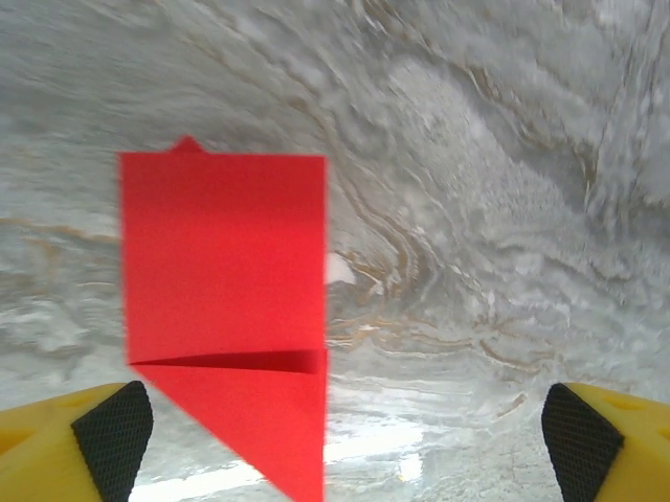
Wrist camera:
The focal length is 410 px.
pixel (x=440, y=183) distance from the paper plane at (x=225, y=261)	0.13m
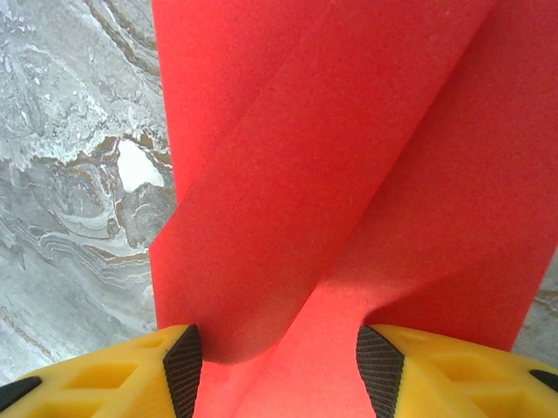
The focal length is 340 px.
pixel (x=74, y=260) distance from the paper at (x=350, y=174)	0.14m
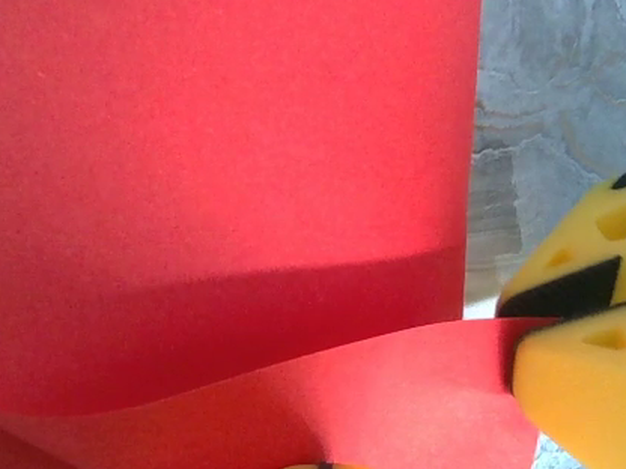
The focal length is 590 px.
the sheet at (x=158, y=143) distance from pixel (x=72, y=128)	0.01m
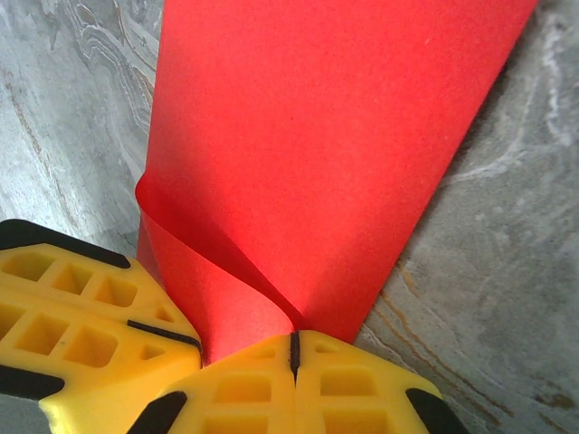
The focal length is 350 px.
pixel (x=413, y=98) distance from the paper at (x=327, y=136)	0.02m
